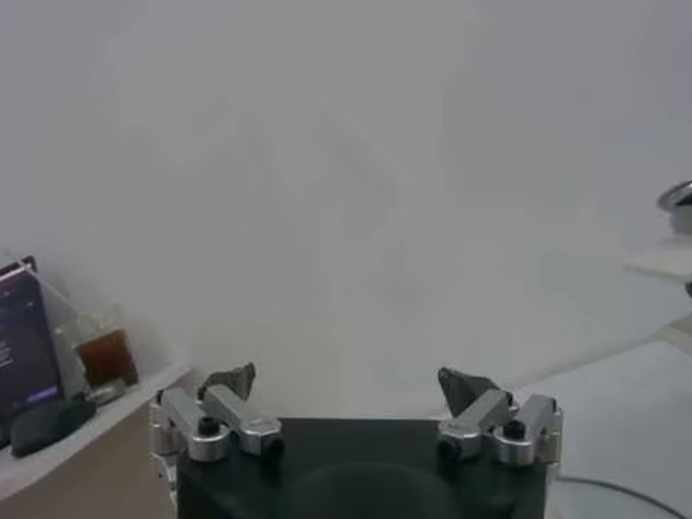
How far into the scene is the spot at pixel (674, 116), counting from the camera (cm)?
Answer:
I'd say 60.4cm.
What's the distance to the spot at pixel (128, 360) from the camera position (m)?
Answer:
Estimated at 0.684m.
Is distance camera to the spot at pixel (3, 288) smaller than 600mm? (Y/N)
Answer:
N.
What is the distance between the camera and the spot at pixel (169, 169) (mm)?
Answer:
Somewhere near 692mm.
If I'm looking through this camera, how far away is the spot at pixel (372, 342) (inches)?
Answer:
Close to 26.3in.
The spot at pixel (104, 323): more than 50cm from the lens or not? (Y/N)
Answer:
Y.
